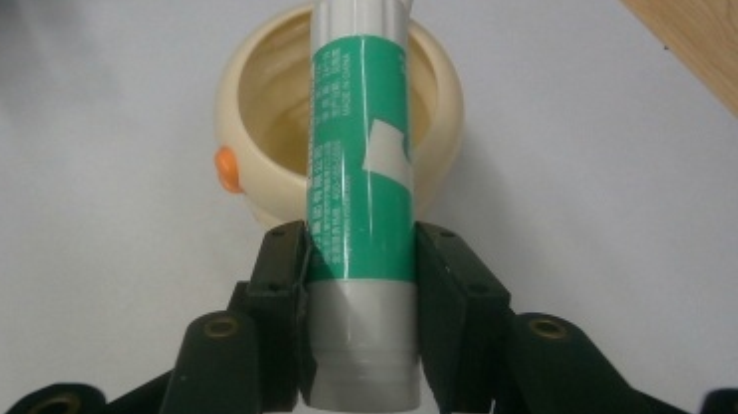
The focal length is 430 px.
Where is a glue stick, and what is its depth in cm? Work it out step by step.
Position in the image: (361, 275)
Opposite edges: (309, 205), (412, 205)
Apparent span = 412 - 309 = 103 px
Actual span ≈ 2.3 cm
Distance = focal length · actual span / apparent span = 430 · 2.3 / 103 = 9.6 cm
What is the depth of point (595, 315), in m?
0.233
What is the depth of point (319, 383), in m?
0.084
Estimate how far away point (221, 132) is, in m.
0.172
